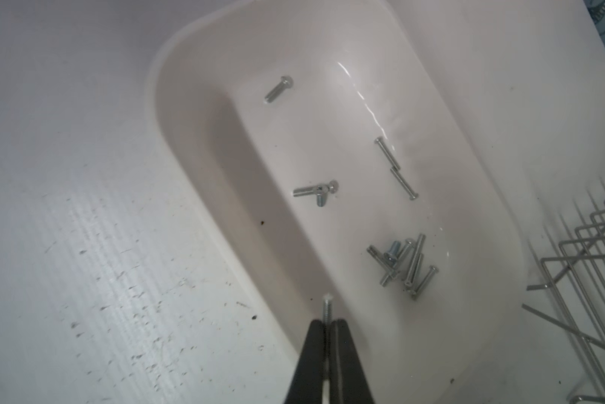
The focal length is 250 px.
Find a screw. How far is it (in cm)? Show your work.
Position in the image: (285, 82)
Edges: (264, 98), (291, 78)
Size in pixels = sqrt((291 - 264)**2 + (98 - 78)**2) = 34 px
True size ~ 2.8 cm
Distance = focal length * true size / size in pixels = 250 * 2.8 / 34 = 20.6 cm
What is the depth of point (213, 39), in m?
0.14
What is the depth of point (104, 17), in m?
0.19
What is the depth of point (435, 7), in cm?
26.2
